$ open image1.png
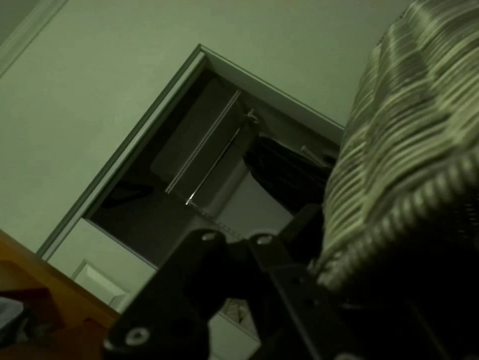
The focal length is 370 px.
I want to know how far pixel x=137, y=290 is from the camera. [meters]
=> 1.27 m.
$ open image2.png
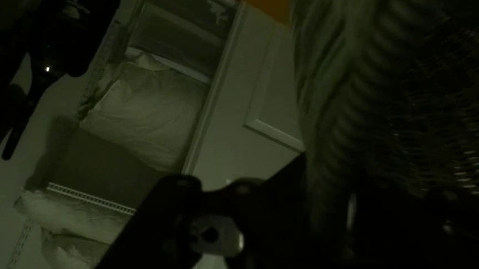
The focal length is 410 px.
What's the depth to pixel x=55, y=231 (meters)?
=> 1.27 m.
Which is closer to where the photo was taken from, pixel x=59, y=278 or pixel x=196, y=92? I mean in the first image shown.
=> Pixel x=59, y=278.
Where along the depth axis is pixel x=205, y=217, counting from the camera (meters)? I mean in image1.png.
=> 1.92 m.
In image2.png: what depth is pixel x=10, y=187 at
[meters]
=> 1.46 m.
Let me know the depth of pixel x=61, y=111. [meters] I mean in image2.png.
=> 1.55 m.
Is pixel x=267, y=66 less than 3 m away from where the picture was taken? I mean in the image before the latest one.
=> Yes.
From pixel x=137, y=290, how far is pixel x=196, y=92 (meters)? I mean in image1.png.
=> 0.91 m.
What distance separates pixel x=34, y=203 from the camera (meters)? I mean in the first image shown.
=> 1.40 m.
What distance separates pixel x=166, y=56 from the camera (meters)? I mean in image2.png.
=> 1.42 m.
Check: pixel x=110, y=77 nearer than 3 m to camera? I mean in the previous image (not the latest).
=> Yes.
